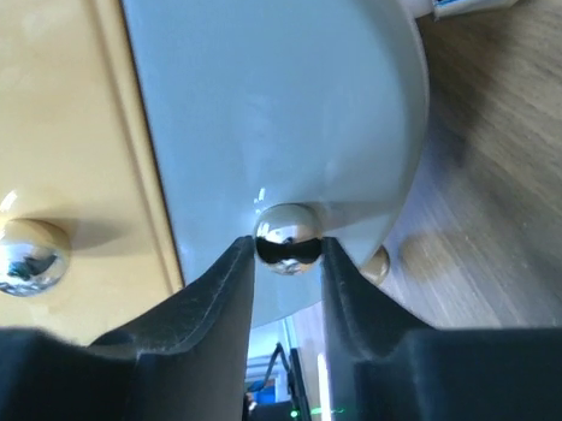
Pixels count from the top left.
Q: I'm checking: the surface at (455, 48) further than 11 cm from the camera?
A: yes
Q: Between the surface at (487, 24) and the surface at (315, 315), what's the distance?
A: 39.7 cm
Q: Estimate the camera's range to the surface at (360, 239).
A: 16.3 cm
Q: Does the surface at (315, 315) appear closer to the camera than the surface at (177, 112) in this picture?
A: no
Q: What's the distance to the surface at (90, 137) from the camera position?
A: 12.4 cm
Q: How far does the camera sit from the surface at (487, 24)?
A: 13.5 cm
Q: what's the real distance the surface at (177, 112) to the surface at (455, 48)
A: 9.8 cm
